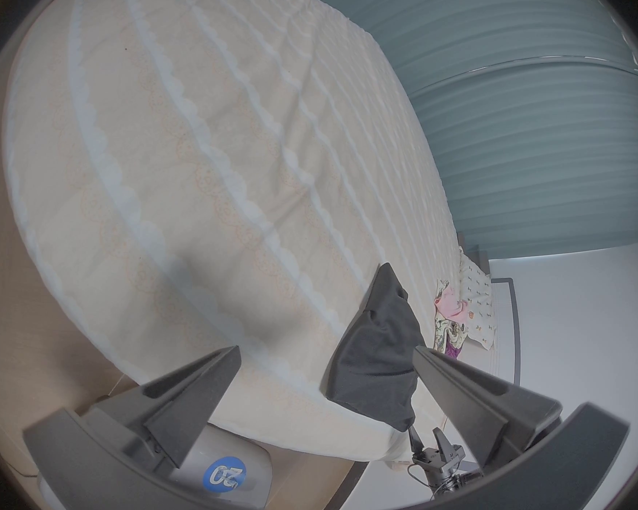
nearest pick (point [168, 319], point [328, 151]): point [168, 319]
camera depth of point [413, 217]: 44.6 centimeters
closer: point [441, 336] or point [217, 219]: point [217, 219]
distance point [413, 217] to point [328, 151]: 32.0 centimeters
point [295, 116] z-depth: 18.8 centimeters
line length point [441, 336] to point [295, 116]: 70.7 centimeters
distance from camera to point [238, 270]: 13.4 centimeters
